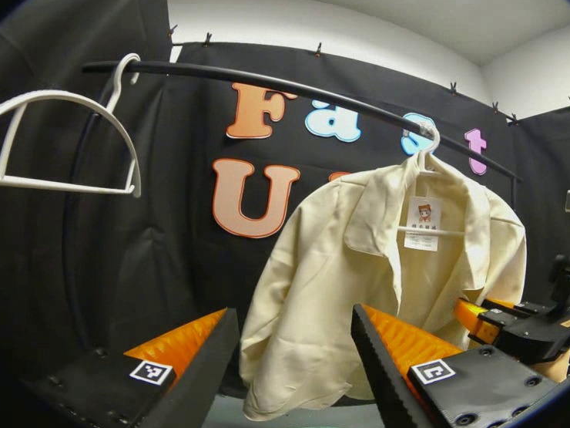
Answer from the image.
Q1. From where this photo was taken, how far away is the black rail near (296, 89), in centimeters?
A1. It's about 27.2 centimeters away.

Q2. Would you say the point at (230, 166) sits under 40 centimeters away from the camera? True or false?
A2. False

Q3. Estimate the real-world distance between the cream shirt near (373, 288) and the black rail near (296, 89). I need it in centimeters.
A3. Straight line: 32.5 centimeters.

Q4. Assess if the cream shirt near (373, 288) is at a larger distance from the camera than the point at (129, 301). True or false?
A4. False

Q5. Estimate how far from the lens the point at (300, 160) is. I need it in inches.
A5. I'd estimate 34.9 inches.

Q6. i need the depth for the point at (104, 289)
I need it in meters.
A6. The point at (104, 289) sits about 0.589 meters away.

